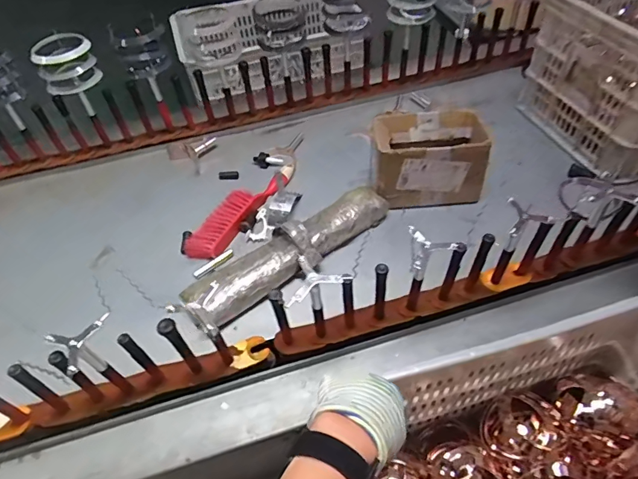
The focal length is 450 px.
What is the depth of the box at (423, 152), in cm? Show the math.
Opposite edges: (371, 156), (489, 156)
True size: about 22.5 cm
Size in pixels = 489 - 371 = 118 px
Depth = focal length * true size / size in pixels = 450 * 22.5 / 118 = 85.8 cm
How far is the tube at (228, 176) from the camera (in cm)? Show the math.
Opposite edges: (218, 175), (239, 175)
True size: about 4.6 cm
Size in pixels = 239 - 218 = 21 px
Depth = focal length * true size / size in pixels = 450 * 4.6 / 21 = 98.6 cm
